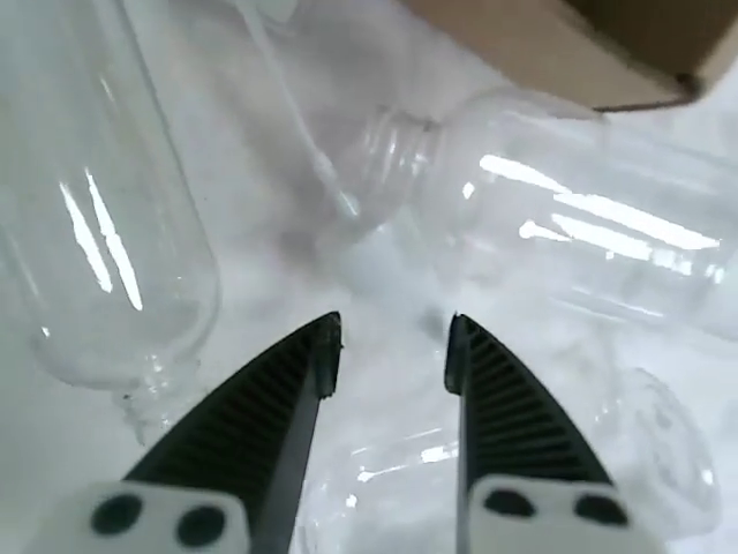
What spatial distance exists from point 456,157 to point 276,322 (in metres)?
0.07

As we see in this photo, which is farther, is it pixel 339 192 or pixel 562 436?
pixel 339 192

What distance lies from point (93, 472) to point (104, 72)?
0.11 meters

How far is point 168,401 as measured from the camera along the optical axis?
147 mm

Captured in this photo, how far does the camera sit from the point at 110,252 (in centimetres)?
13.8

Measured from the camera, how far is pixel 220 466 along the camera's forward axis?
0.09 meters

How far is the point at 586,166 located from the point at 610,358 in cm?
5.6

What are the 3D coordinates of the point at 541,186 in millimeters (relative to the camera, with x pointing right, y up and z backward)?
(43, 24, -139)

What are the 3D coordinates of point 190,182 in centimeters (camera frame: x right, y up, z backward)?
(-4.9, 2.4, -13.5)

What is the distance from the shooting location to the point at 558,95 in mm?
124

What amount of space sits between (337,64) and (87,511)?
10.8cm

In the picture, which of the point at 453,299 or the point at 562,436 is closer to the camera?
the point at 562,436

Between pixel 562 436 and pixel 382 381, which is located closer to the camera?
pixel 562 436

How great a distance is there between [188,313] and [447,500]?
94 mm

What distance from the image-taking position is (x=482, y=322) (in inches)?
5.80

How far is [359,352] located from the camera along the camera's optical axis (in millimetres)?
147

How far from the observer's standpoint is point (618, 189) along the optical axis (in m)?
0.14

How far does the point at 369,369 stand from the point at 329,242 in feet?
0.13

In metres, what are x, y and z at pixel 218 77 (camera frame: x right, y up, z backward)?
(-0.040, 0.050, -0.130)

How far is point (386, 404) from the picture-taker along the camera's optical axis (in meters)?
0.15

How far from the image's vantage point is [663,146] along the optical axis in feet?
0.45
